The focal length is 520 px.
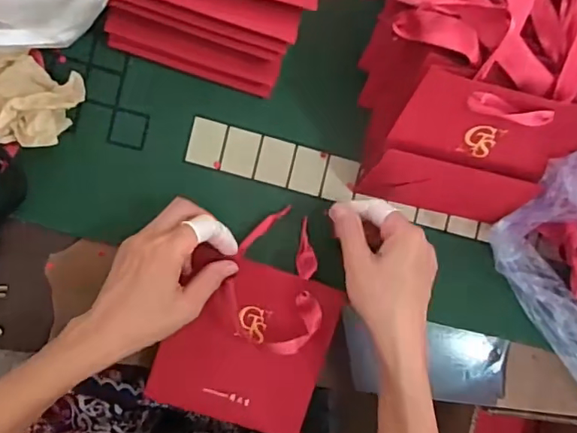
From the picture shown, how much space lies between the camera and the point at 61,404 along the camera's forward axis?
0.51 m

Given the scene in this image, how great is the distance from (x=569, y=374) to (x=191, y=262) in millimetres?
372

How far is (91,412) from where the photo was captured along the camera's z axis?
511 millimetres

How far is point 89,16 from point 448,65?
0.25m

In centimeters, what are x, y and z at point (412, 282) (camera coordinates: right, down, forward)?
(9.1, 5.1, 39.5)

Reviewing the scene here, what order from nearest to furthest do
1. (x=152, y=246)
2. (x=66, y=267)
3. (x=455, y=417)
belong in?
(x=152, y=246)
(x=66, y=267)
(x=455, y=417)

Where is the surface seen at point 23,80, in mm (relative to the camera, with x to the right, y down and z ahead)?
(-208, -104, 412)

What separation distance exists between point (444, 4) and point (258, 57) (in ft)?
0.47

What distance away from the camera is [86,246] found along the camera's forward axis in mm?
443

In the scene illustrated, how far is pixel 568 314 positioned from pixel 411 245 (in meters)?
0.21

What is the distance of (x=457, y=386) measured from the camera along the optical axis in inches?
19.73

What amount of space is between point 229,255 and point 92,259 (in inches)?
4.83

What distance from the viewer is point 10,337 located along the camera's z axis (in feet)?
1.37

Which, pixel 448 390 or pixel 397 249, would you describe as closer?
pixel 397 249

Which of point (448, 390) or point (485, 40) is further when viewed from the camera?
point (448, 390)

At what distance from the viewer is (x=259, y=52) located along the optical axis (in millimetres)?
443

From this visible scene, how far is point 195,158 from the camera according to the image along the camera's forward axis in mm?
460

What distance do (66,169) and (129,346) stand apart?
0.17 meters

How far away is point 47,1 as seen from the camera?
343 millimetres

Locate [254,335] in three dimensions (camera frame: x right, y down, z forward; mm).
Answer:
(-31, 105, 445)

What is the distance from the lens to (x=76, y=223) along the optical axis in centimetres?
44.0

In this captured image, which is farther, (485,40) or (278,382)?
(278,382)

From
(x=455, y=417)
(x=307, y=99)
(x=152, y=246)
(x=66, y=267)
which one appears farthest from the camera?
(x=455, y=417)
